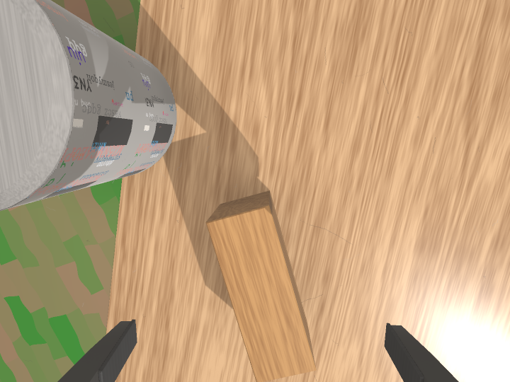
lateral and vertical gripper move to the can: left: 2.1 inches and up: 3.5 inches
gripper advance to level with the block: 1.2 inches
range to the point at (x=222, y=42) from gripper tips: 6.1 inches
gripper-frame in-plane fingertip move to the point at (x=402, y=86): right: 3.2 inches and up: 4.1 inches
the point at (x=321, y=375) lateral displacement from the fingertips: right: 1.6 inches
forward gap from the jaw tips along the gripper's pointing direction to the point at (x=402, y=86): 3.1 inches
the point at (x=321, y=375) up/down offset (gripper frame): down: 3.3 inches
